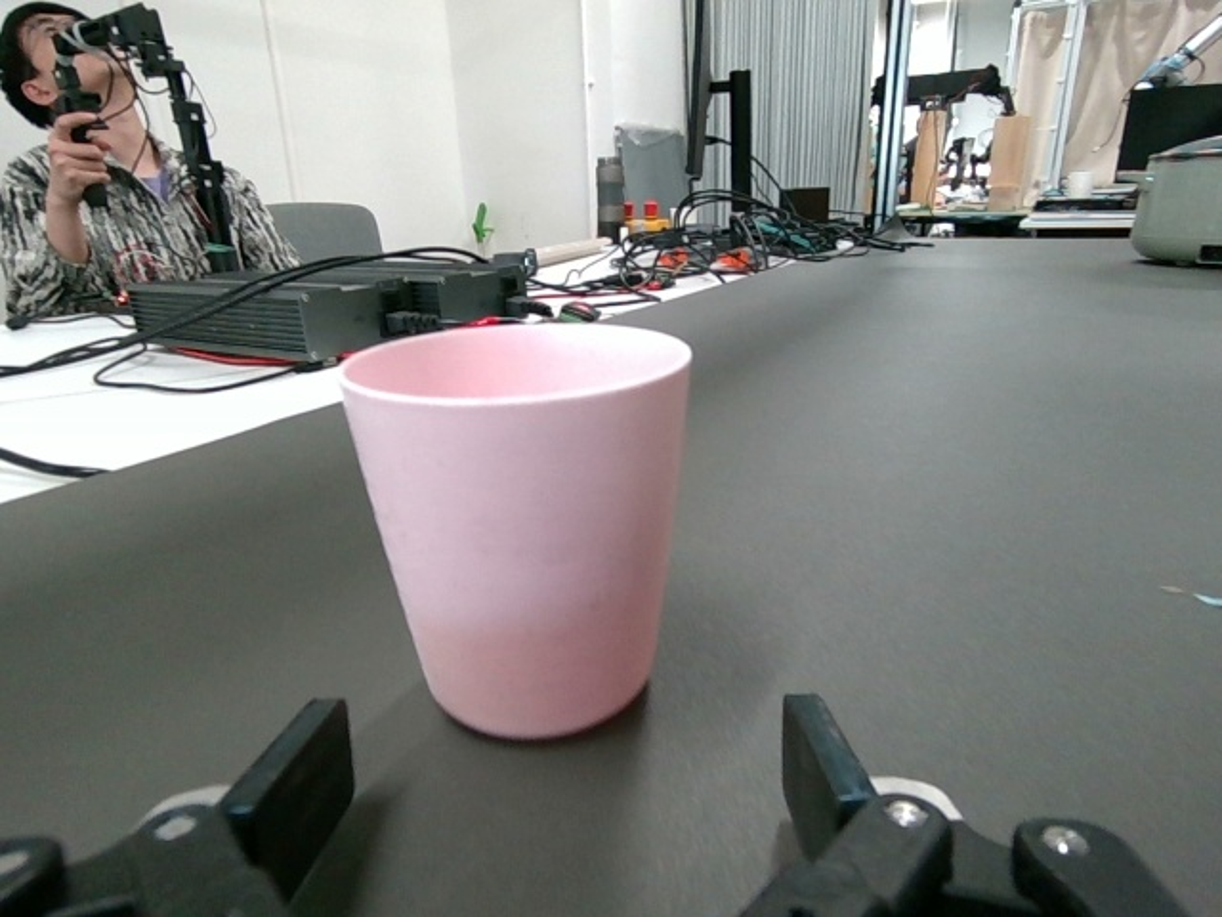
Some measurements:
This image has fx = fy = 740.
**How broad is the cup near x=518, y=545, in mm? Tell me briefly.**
The width of the cup near x=518, y=545 is 60 millimetres.

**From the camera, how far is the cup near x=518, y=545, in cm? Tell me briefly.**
The estimated depth of the cup near x=518, y=545 from the camera is 13.7 centimetres.

